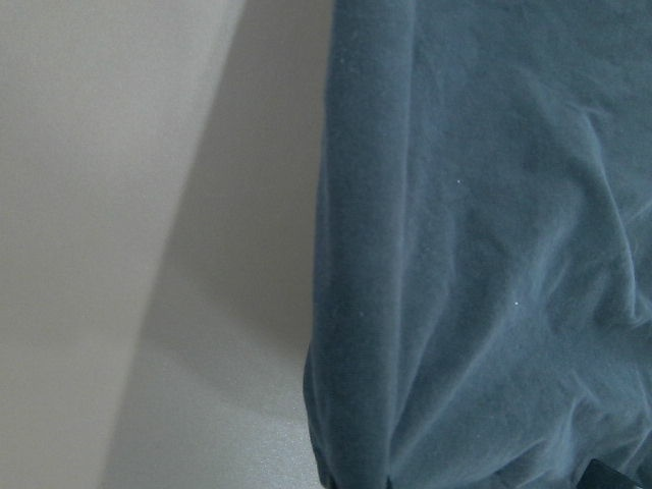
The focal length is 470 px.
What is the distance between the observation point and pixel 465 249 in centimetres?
23.9

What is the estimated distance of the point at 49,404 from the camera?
0.18 m

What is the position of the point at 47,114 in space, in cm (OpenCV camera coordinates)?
(-10.3, -4.9, 17.4)

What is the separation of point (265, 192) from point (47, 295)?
9.4cm

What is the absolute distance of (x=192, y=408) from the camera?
0.20m

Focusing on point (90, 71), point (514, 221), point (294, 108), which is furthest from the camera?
point (514, 221)

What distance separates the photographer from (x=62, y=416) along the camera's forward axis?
0.18 meters

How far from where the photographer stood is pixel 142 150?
187 mm

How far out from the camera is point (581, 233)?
0.27 meters

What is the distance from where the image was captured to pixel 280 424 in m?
0.22

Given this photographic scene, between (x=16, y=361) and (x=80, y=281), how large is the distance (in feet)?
0.12

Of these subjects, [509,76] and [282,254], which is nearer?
[282,254]

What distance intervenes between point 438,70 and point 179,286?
15.8cm

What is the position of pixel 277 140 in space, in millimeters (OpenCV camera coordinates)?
(-21, -46, 205)

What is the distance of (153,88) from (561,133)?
0.21 meters

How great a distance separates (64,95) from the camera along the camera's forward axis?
0.18 meters

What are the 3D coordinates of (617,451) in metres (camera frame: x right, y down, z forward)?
(0.189, 0.133, 0.306)

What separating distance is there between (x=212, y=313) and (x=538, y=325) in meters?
0.18

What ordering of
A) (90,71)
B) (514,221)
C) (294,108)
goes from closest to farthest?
(90,71) < (294,108) < (514,221)

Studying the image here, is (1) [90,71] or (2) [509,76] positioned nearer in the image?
(1) [90,71]

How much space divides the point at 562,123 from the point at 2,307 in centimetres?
27.5

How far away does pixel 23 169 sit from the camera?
6.82 inches
